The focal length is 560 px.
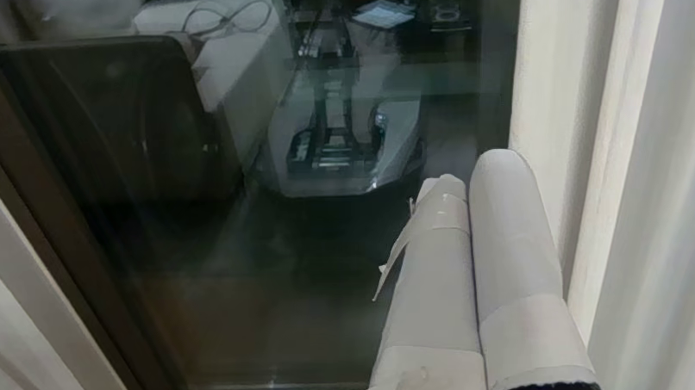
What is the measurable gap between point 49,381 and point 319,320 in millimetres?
528

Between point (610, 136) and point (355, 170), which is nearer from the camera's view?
point (610, 136)

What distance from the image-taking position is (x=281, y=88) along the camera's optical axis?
0.833m

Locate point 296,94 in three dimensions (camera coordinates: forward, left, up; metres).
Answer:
(0.836, 0.071, 0.146)

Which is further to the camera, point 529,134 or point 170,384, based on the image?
point 170,384

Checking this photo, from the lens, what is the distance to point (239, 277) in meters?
1.082

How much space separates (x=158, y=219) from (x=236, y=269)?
16.5cm

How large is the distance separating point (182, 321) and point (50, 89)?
20.25 inches

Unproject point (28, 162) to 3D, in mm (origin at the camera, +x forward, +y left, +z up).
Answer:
(932, 488, 49)

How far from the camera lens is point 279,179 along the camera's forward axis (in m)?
0.934

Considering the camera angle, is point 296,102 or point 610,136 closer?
point 610,136

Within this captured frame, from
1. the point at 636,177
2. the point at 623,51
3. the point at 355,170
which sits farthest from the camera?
the point at 355,170

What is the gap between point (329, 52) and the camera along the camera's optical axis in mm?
790

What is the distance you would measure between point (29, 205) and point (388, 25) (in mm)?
668

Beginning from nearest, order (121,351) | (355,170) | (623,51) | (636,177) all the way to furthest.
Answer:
(623,51) → (636,177) → (355,170) → (121,351)

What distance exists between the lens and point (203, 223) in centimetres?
101.0

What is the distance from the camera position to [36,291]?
3.431 feet

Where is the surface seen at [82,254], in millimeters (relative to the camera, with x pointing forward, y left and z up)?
(1043, 462, -107)

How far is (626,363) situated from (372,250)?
0.496m

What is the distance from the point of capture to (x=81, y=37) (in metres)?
0.824

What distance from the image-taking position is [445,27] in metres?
0.744

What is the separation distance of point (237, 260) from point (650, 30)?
2.589ft

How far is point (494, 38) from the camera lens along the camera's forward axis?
0.739 m
